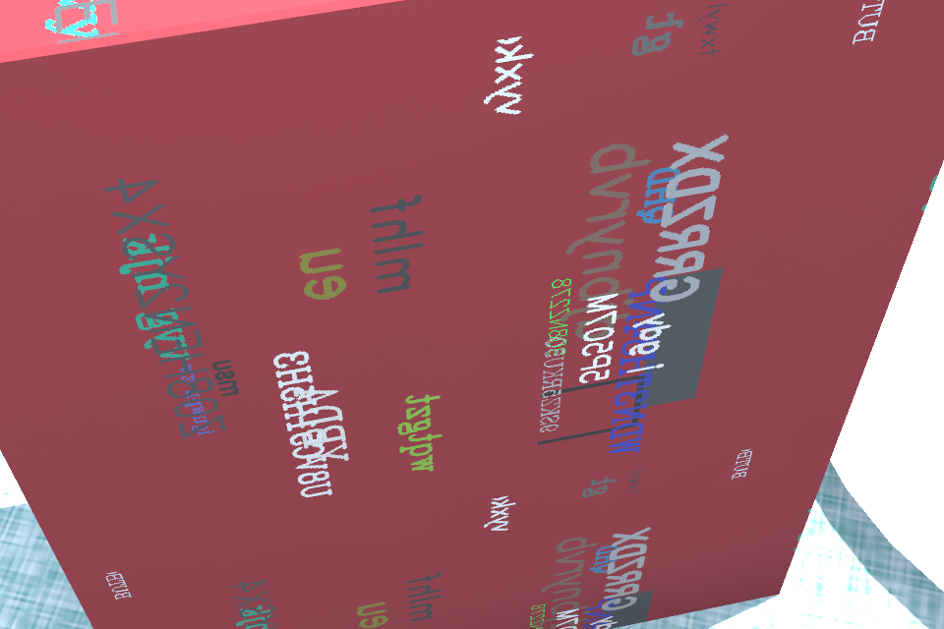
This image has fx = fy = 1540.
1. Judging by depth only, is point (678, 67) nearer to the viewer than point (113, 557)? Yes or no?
yes
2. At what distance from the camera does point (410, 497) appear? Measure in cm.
29.1
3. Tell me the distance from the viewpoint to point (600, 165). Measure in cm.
22.1
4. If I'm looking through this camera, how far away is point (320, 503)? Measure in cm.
28.6
